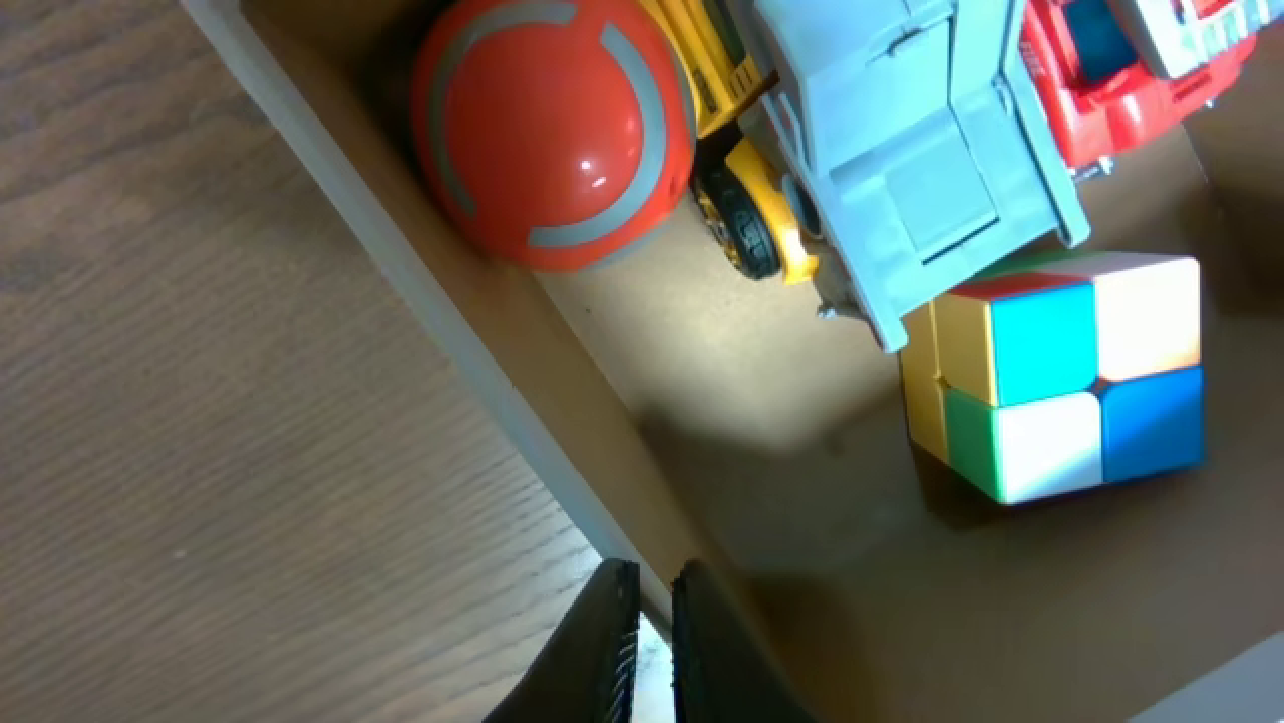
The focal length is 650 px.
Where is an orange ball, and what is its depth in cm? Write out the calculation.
Position in the image: (552, 129)
Edges: (414, 135), (693, 135)
Apparent size = 693 - 414 = 279 px
Actual size ≈ 4.9 cm
Distance from the camera = focal length · actual size / apparent size = 650 · 4.9 / 279 = 11.4 cm
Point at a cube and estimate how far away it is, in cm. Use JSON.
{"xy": [1054, 372], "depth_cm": 14.4}
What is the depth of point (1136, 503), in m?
0.156
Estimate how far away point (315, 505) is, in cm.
19.5
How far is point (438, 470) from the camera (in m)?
0.195
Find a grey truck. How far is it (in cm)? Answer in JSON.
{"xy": [913, 161], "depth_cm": 11.9}
